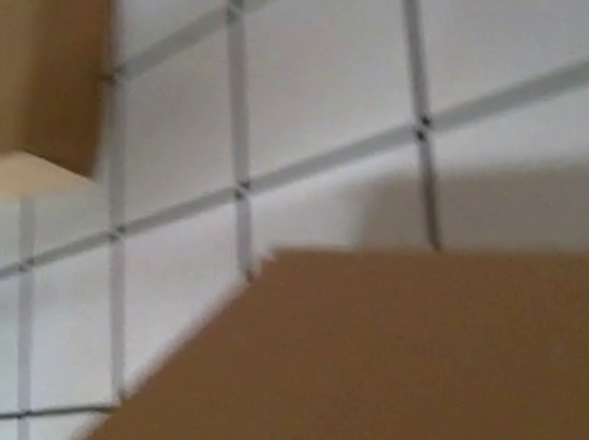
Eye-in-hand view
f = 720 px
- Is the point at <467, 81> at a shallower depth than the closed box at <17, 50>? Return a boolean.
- True
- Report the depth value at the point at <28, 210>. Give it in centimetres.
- Approximately 48.7 cm
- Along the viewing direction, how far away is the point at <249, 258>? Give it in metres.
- Approximately 0.348 m
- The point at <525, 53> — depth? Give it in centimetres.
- Approximately 27.9 cm
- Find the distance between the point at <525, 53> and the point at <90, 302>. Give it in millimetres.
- Approximately 275 mm
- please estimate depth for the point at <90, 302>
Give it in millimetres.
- Approximately 423 mm
